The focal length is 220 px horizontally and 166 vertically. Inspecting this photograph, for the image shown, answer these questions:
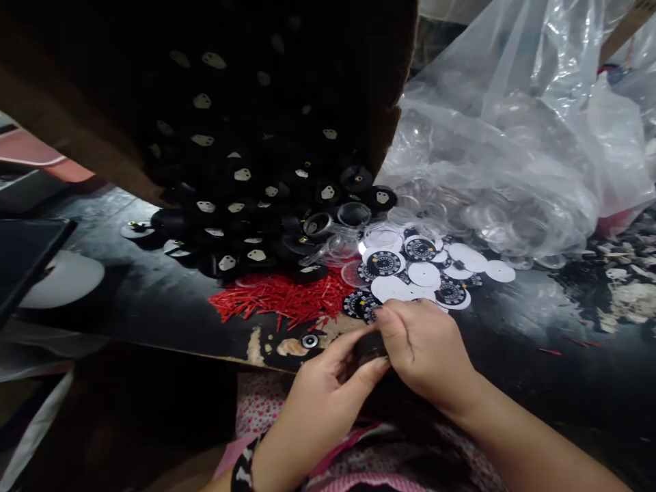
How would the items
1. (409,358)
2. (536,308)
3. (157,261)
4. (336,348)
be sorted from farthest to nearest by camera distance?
(157,261), (536,308), (336,348), (409,358)

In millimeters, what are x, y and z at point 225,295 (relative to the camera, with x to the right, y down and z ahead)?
(-124, 83, 298)

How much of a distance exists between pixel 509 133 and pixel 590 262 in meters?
0.315

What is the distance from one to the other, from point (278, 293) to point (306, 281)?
3.7 cm

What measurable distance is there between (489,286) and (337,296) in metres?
0.215

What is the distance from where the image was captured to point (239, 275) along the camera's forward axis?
0.986 feet

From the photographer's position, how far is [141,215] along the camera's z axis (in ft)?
1.151

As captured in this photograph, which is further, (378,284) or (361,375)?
(378,284)

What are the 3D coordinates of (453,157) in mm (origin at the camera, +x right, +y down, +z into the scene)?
(220, -209, 356)

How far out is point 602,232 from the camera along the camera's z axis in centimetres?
28.0

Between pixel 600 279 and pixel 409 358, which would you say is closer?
pixel 409 358

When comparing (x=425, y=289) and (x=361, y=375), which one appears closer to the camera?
(x=361, y=375)

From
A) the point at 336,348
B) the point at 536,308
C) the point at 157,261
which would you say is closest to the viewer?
the point at 336,348

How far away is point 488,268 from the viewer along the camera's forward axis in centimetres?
29.6

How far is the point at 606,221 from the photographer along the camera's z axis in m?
0.269

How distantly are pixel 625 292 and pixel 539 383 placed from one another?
0.687ft

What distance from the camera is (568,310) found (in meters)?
0.252

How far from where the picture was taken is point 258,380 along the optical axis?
0.332m

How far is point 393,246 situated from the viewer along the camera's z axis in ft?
1.003

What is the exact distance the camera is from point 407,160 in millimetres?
340

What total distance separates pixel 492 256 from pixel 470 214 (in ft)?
0.323

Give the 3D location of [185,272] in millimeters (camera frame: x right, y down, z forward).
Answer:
(-187, 48, 328)

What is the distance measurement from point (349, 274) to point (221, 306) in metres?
0.163
